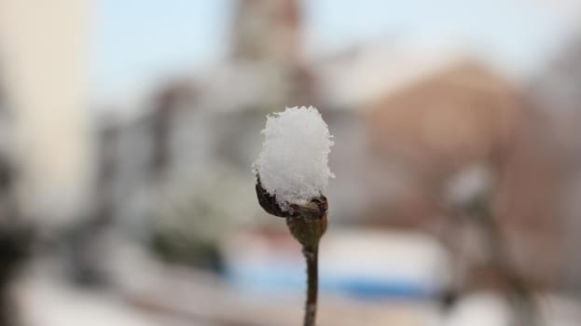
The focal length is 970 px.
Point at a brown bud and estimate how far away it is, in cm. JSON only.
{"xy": [298, 215], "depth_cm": 13.2}
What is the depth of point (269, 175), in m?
0.130
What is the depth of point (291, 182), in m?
0.129
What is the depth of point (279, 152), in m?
0.129
